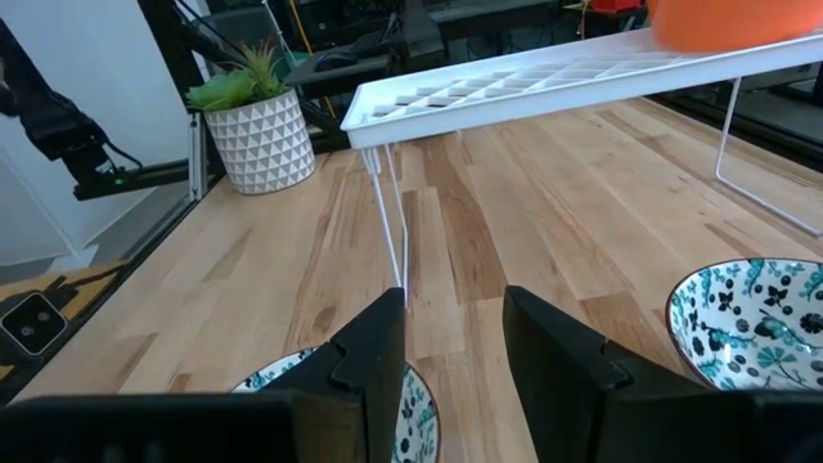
If the patterned bowl seen at (743, 308) were nudged toward the picture's centre line, which way would it travel, left or right? Answer in JSON. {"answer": "left"}
If the left and right halves of the photo were swapped, would the part of the patterned bowl seen at (743, 308) end up in the right half? Answer in JSON. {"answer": "no"}
